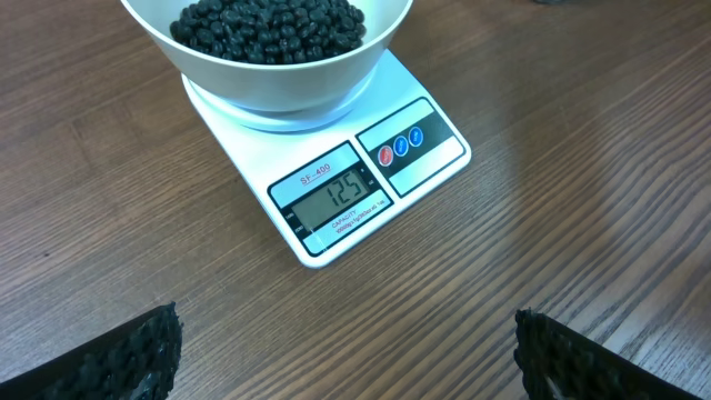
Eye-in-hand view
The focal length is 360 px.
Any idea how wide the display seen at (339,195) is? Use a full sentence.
The estimated width of the display seen at (339,195) is 2.0 cm.

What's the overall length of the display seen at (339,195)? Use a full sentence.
The object referred to as the display seen at (339,195) is roughly 5.1 cm long.

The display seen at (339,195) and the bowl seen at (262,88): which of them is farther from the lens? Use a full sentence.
Of the display seen at (339,195) and the bowl seen at (262,88), the one sitting further away is the display.

